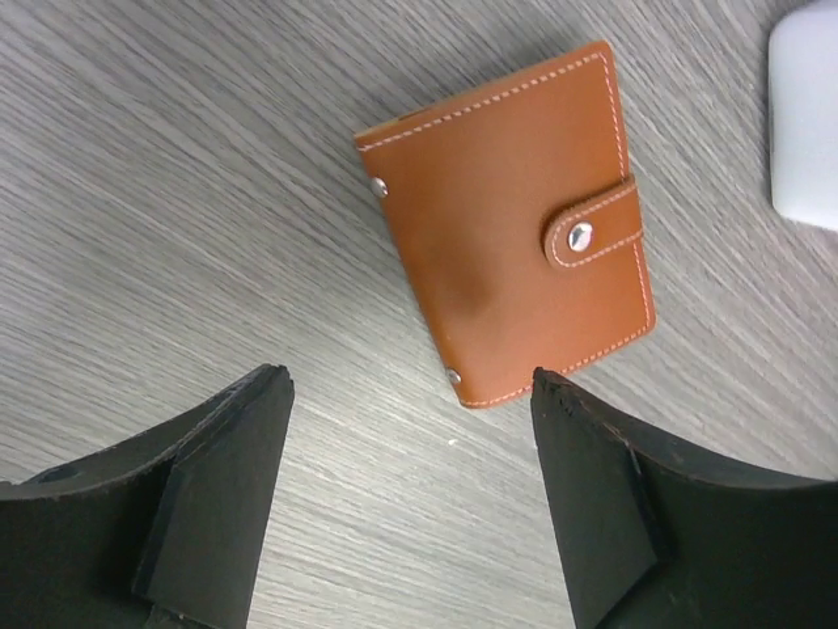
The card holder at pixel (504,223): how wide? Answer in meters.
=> I'd estimate 0.079 m.
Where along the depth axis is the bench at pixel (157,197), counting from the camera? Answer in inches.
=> That's 6.0 in.
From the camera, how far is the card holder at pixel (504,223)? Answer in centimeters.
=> Depth: 16.0 cm.
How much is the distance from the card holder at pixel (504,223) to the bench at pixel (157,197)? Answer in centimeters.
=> It's about 10.5 cm.
